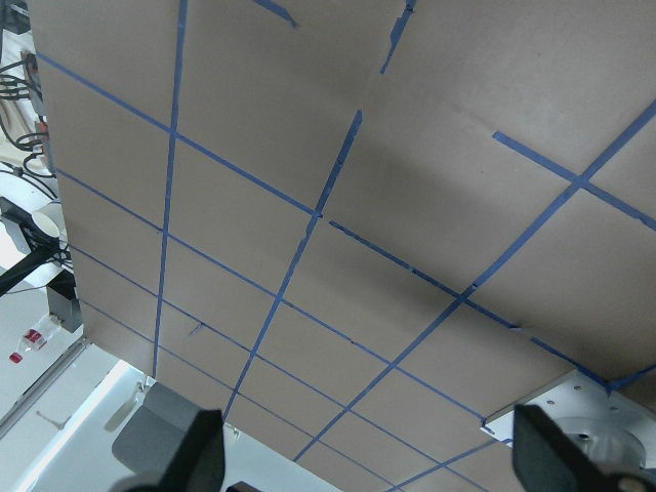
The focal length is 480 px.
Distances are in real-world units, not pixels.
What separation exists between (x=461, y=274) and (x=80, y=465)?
2.299 m

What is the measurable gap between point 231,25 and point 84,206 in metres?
0.552

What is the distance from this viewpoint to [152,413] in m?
2.214

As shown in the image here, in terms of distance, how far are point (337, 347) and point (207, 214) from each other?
13.49 inches

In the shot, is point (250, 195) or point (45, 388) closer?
point (250, 195)

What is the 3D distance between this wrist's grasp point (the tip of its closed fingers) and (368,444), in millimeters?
1037

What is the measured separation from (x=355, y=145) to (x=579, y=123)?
0.241 m

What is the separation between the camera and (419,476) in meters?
1.115

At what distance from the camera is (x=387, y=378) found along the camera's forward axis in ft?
2.934

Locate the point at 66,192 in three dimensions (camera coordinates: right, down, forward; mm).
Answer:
(-504, -103, 910)

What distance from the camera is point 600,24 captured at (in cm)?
39.7

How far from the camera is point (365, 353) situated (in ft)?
2.845

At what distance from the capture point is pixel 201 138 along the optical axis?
67.3 cm

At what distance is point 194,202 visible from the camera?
0.775 metres

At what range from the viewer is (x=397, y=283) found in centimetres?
71.0

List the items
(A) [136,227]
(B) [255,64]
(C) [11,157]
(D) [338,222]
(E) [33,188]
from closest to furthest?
(B) [255,64], (D) [338,222], (A) [136,227], (C) [11,157], (E) [33,188]

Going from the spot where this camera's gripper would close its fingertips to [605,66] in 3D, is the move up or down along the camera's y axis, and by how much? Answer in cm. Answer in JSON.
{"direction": "up", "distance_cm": 21.6}

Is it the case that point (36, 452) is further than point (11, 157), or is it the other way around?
point (36, 452)

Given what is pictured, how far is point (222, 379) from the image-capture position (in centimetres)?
120.4

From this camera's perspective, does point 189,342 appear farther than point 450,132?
Yes

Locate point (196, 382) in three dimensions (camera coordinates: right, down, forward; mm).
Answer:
(-361, 369, 1287)

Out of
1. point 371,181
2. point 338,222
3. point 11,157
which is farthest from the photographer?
point 11,157

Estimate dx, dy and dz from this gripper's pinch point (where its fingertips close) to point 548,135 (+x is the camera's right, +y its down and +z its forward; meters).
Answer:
(0.207, -0.168, 0.316)

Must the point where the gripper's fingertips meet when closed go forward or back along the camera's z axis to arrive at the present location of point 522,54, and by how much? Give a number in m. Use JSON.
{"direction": "forward", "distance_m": 0.277}

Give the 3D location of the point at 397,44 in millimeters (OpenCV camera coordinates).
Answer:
(67, -202, 477)

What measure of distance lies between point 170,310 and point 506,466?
77.0cm

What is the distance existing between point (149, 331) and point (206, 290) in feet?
1.118
